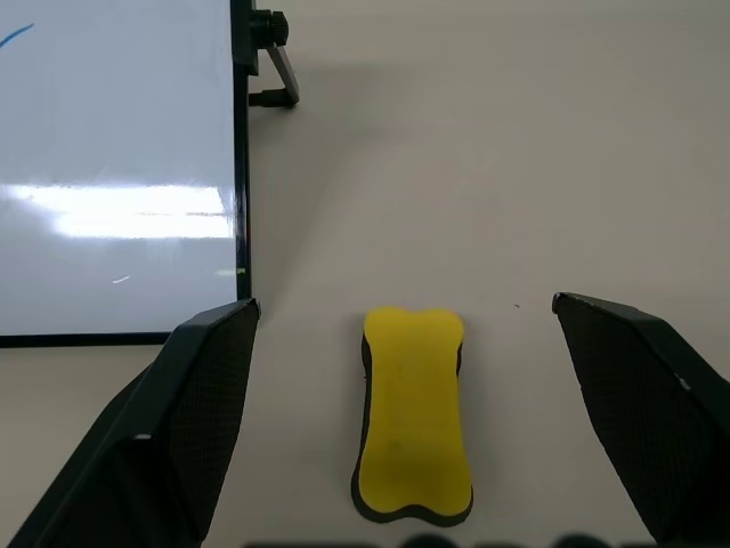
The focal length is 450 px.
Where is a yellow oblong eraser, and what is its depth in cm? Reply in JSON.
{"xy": [412, 470], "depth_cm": 14.6}
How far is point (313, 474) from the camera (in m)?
0.157
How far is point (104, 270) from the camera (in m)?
0.181
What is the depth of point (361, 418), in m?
0.172
